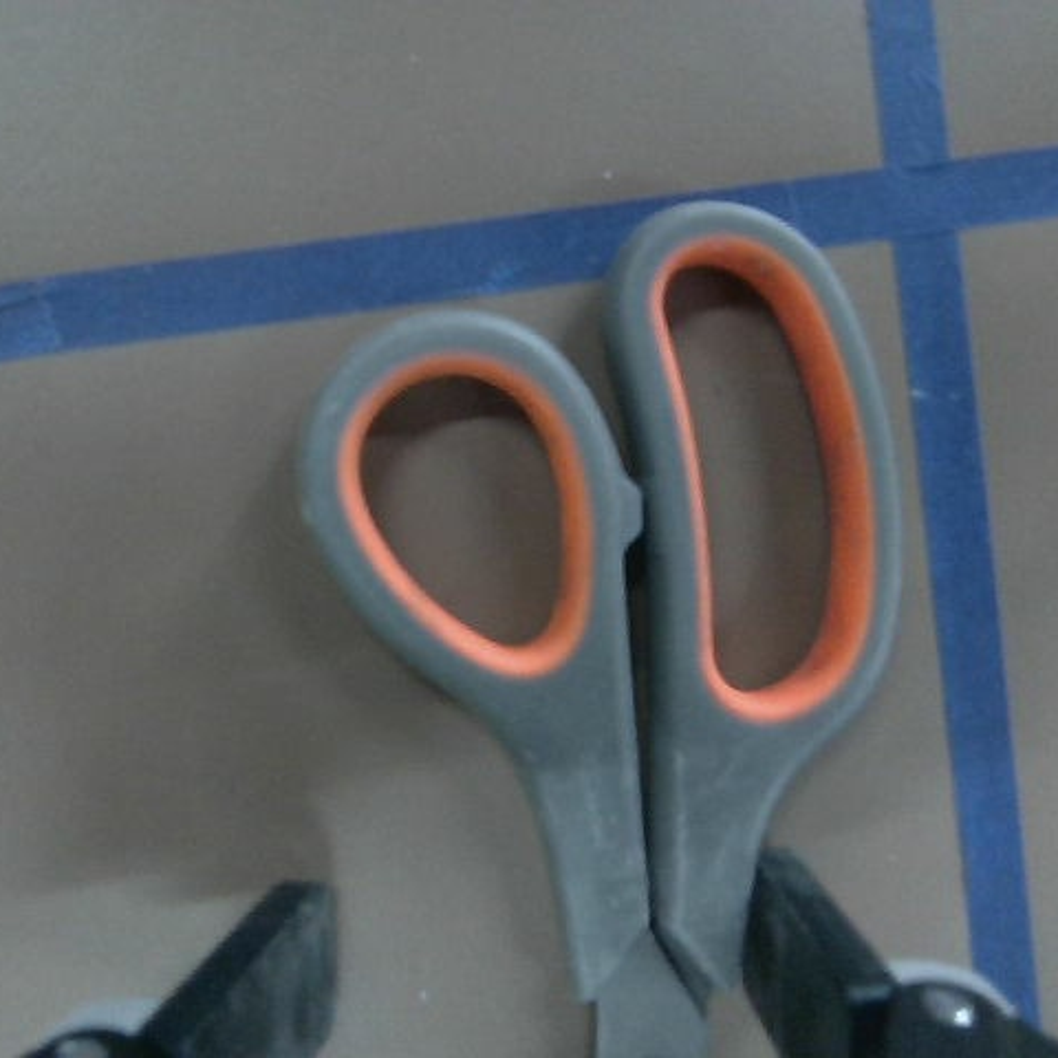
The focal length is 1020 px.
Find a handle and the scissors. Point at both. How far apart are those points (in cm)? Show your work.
Handle: pixel (730, 748), depth ≈ 13.5 cm
Scissors: pixel (651, 838), depth ≈ 13.7 cm
Gap in the image plane ≈ 1.6 cm
Depth gap = 13.7 - 13.5 = 0.2 cm
Straight-line distance = √(gap in the image plane² + depth gap²) = √(1.6² + 0.2²) = 1.6 cm
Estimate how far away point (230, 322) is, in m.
0.138
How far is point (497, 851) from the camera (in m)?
0.145
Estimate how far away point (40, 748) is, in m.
0.138
